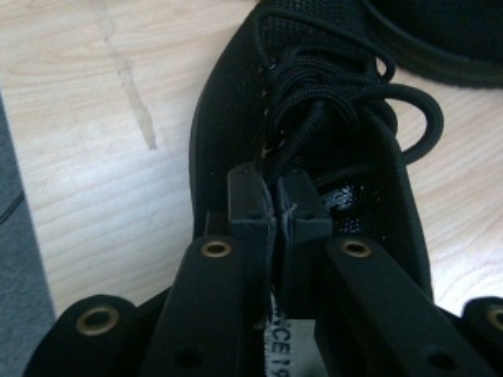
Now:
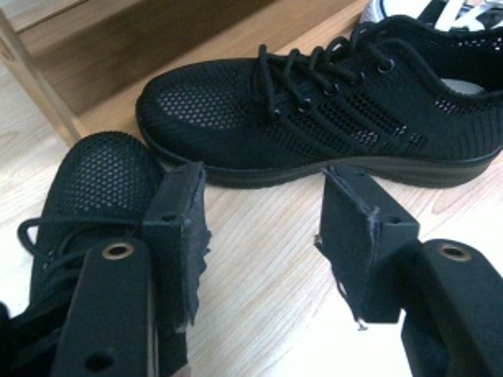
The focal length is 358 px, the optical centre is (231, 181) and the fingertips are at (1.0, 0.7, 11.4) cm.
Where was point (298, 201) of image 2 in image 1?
[493, 112]
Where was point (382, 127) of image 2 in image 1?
out of view
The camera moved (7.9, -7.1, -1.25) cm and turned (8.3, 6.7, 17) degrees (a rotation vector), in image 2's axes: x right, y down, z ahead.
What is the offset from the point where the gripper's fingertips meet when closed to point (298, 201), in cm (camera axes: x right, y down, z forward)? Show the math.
Same point in image 1: (493, 112)
Lens distortion: small
With the camera's turn undone = (493, 112) rotated by (-8.3, -6.7, -17) degrees = (407, 107)
Parallax in x = 407 − 298 = 109 px
Pixels from centre = 407 − 231 = 176 px
Depth = (focal length × move right − pixels from centre × move ahead) ÷ parallax = (358 × 7.9 − 176 × (-1.25)) ÷ 109 = (2828.2 − (-220)) ÷ 109 = 3048.2 ÷ 109 = 28.0 cm
Right of the camera = (x − centre x) × depth ÷ focal length = (298 − 231) × 28.0 ÷ 358 = 5.2 cm
Down from the camera = (y − centre y) × depth ÷ focal length = (201 − 181) × 28.0 ÷ 358 = 1.6 cm
Offset = (right, down, depth) − fingertips = (5.2, 1.6, 28.0) − (1.0, 0.7, 11.4) = (4.2, 0.9, 16.6) cm
Is that point where the fingertips would close? no
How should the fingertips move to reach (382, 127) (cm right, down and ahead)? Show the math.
Same point in image 1: out of view, so can't triangulate
Depth ≈ 22.4 cm
Right of the camera = (x − centre x) × depth ÷ focal length = (382 − 231) × 22.4 ÷ 358 = 9.4 cm
Down from the camera = (y − centre y) × depth ÷ focal length = (127 − 181) × 22.4 ÷ 358 = -3.4 cm
Offset = (right, down, depth) − fingertips = (9.4, -3.4, 22.4) − (1.0, 0.7, 11.4) = (8.4, -4.1, 11.0) cm
Is that point where the fingertips would close? no
